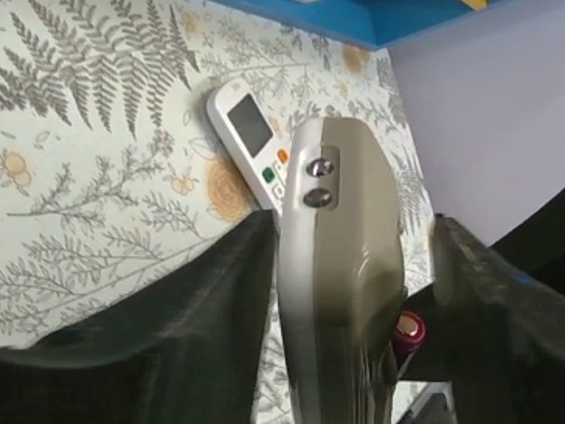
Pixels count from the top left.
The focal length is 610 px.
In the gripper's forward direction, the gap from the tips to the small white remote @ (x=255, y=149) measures 19.1 cm.
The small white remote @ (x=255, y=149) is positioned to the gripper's left.
